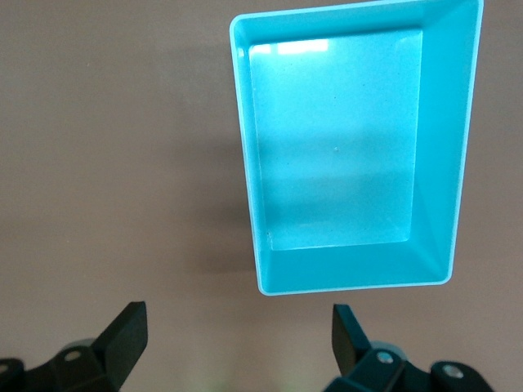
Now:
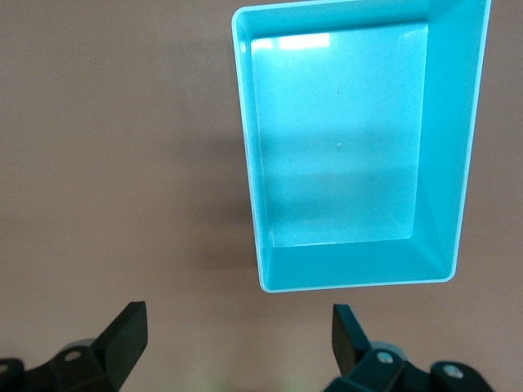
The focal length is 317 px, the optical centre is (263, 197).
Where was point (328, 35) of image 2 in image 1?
[325, 41]
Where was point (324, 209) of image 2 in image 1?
[322, 212]
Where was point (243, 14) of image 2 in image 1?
[242, 21]
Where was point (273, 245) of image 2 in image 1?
[271, 248]
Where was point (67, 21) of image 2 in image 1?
[67, 28]
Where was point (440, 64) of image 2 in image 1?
[435, 70]
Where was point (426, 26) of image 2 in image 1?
[420, 32]
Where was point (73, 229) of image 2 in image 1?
[72, 233]
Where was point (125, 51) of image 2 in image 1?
[125, 57]
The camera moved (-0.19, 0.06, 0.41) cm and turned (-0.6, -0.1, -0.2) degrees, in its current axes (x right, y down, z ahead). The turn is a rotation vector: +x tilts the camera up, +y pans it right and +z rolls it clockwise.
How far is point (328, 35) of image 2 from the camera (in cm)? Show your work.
Same point in image 1: (325, 41)
Lens distortion: small
With the camera's turn undone = (325, 41) rotated by (0.6, 0.1, 0.2) degrees = (326, 37)
Parallax in x = 326 - 328 = -2 px, too small to triangulate
Depth by eye ≈ 39.2 cm
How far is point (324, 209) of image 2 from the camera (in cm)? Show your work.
Same point in image 1: (322, 212)
Lens distortion: small
With the camera's turn undone = (322, 212) rotated by (0.6, 0.1, 0.2) degrees = (322, 209)
Parallax in x = 322 - 324 = -2 px, too small to triangulate
Depth by eye ≈ 46.7 cm
